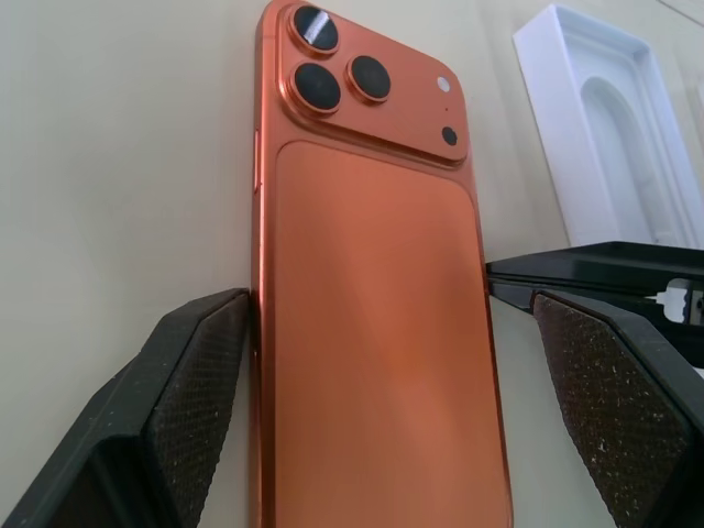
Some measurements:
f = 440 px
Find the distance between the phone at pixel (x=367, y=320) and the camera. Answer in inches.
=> It's roughly 4.2 in from the lens.
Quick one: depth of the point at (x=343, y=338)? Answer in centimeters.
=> Somewhere near 10.1 cm.
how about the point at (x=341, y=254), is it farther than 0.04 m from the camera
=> Yes
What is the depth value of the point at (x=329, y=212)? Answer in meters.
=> It's 0.106 m away.
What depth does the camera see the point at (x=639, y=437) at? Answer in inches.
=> Maybe 2.5 in.
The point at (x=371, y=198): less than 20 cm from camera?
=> Yes
